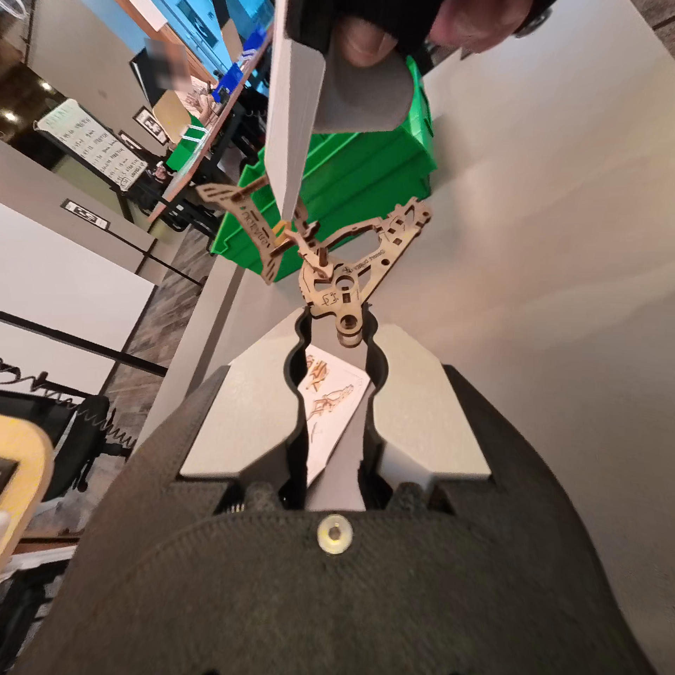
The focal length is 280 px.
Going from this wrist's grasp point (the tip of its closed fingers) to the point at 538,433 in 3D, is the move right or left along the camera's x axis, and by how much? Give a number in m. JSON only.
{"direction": "right", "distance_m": 0.115}

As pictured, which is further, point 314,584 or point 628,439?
point 628,439

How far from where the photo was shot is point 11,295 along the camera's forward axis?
3.214 metres

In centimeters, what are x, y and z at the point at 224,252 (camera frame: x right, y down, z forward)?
(-15.6, -11.7, 39.0)

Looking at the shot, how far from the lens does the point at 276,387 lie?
3.35 inches

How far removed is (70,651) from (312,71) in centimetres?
15.0

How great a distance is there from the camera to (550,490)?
0.059 meters

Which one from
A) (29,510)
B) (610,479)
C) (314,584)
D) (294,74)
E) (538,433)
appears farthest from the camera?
(29,510)

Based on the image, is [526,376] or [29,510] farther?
[29,510]

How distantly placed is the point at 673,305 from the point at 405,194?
0.763ft

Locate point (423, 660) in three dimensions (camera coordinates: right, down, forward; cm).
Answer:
(1.1, 4.2, 3.7)

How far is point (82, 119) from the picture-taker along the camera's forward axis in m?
1.205

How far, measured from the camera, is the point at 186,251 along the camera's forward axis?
4364 mm

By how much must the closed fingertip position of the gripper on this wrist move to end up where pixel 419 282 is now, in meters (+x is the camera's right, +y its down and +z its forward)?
(0.077, -0.036, 0.114)

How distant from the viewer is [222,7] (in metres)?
2.395

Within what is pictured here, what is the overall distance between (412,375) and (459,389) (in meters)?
0.014

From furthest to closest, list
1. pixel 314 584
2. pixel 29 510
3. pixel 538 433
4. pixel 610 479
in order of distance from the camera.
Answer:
pixel 29 510, pixel 538 433, pixel 610 479, pixel 314 584

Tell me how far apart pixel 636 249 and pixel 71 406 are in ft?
7.809

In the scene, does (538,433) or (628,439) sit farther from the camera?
(538,433)

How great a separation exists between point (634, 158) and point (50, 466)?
48.5cm

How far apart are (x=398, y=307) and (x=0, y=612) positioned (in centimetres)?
227.9

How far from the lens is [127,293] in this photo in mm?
4106

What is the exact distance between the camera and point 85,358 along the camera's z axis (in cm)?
359.5

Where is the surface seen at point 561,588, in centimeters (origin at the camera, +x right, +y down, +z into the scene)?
(3.6, 4.1, 4.6)

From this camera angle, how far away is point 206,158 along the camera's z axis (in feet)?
6.779

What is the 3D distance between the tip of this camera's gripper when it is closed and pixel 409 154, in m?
0.204

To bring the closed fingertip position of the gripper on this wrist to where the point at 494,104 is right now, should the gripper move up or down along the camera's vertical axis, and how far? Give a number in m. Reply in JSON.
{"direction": "up", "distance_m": 0.236}
